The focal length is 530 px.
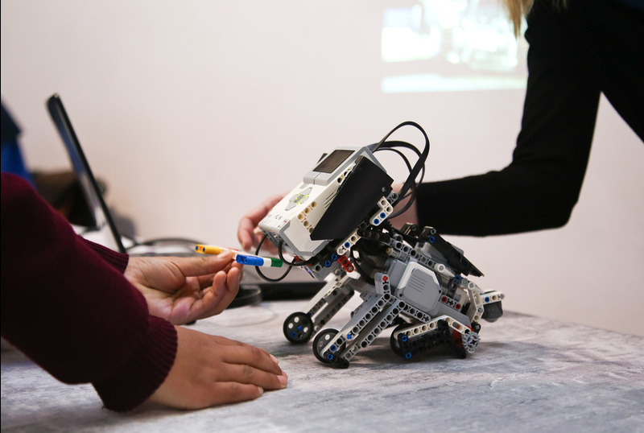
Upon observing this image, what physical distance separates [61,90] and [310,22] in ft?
5.61

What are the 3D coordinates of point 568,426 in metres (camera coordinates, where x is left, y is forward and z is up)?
(-0.26, 0.55, -0.22)

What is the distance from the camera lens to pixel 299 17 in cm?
222

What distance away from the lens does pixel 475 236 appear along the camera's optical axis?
1.03 metres

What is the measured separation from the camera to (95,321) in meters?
0.51

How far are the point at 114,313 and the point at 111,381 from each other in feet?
0.23

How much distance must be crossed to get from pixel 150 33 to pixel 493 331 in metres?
2.38

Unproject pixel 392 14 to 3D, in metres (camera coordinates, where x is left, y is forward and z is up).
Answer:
(-0.26, 1.99, 0.76)

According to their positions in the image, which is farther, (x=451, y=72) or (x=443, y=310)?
(x=451, y=72)

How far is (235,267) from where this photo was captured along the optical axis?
0.81 m

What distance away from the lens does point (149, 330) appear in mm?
550

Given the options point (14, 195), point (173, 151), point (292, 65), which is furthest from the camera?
point (173, 151)

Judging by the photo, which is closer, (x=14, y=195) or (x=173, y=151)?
(x=14, y=195)

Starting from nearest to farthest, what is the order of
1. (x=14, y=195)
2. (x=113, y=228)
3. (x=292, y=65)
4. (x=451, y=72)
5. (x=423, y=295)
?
1. (x=14, y=195)
2. (x=423, y=295)
3. (x=113, y=228)
4. (x=451, y=72)
5. (x=292, y=65)

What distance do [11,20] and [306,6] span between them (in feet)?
6.45

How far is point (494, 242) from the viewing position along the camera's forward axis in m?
1.91

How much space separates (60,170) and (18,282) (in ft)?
9.34

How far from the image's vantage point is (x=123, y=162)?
298cm

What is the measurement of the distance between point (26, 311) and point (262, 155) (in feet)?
6.36

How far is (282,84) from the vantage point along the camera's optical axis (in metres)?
2.29

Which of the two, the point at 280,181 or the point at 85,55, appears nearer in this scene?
the point at 280,181

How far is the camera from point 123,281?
0.55 meters

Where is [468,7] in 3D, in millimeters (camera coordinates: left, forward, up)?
(-501, 1822, 716)
